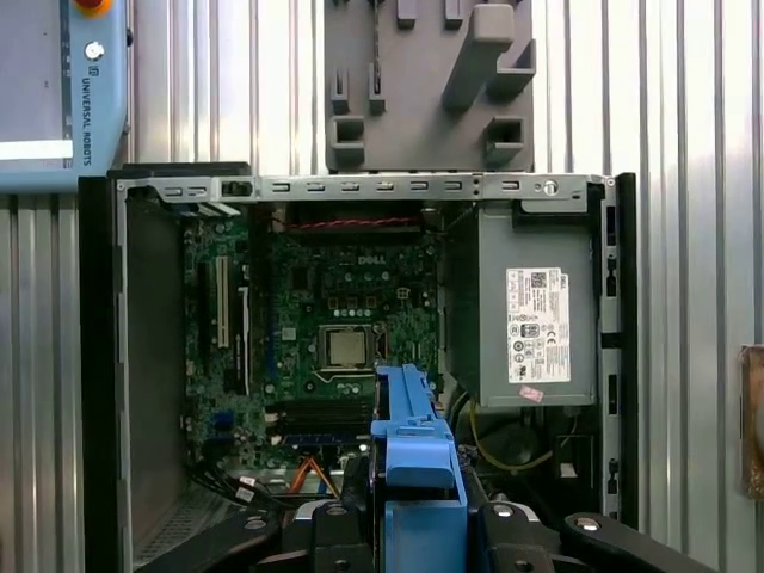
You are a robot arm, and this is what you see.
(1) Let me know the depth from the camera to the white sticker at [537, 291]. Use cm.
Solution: 32.0 centimeters
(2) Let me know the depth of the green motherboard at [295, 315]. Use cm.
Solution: 45.6 centimeters
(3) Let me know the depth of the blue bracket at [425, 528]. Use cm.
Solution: 12.3 centimeters
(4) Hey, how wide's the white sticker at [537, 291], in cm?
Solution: 4.2 centimeters
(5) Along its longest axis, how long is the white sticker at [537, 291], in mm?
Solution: 77 millimeters
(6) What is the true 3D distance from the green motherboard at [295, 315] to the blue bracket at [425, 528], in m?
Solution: 0.348 meters
